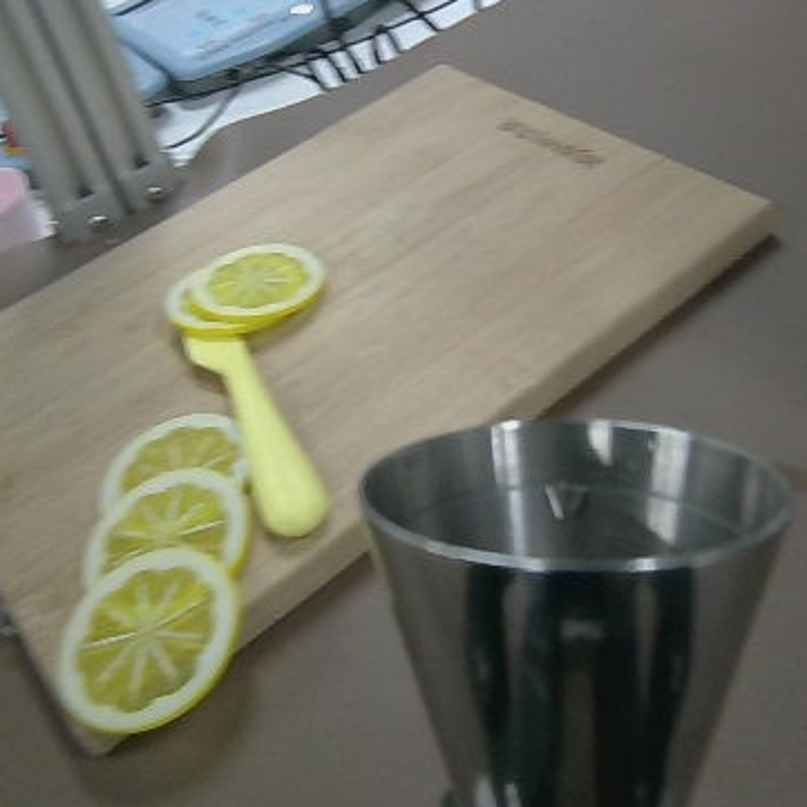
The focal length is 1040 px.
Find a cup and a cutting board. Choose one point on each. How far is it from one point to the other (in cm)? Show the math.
Cup: pixel (575, 568), depth ≈ 9.4 cm
Cutting board: pixel (501, 240), depth ≈ 46.7 cm
Difference across the image ≈ 4.8 cm
Depth difference = 46.7 - 9.4 = 37.3 cm
Straight-line distance = sqrt(difference across the image^2 + depth difference^2) = sqrt(4.8^2 + 37.3^2) = 37.6 cm
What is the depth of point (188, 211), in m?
0.54
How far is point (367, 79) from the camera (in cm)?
64.7
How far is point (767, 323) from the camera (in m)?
0.42
